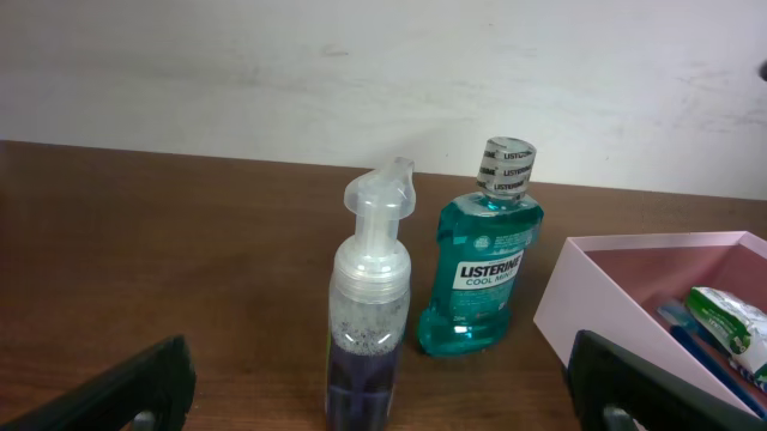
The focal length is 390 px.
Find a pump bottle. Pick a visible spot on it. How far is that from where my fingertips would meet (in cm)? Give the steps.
Where the fingertips would meet: pixel (381, 353), depth ≈ 9.5 cm
Pump bottle: pixel (364, 323), depth ≈ 19.2 cm
Ahead = object depth − fingertip depth = 19.2 − 9.5 = 9.7 cm
Right of the fingertips ≈ -0.9 cm
Down from the fingertips ≈ 1.9 cm
Straight-line distance = √(ahead² + right² + down²) = √(9.7² + (-0.9)² + 1.9²) = 9.9 cm
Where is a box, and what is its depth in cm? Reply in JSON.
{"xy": [601, 287], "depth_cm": 26.9}
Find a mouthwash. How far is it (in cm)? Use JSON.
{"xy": [482, 269], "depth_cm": 26.6}
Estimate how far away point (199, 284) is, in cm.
36.1
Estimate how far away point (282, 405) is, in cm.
26.4
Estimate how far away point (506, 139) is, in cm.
25.1
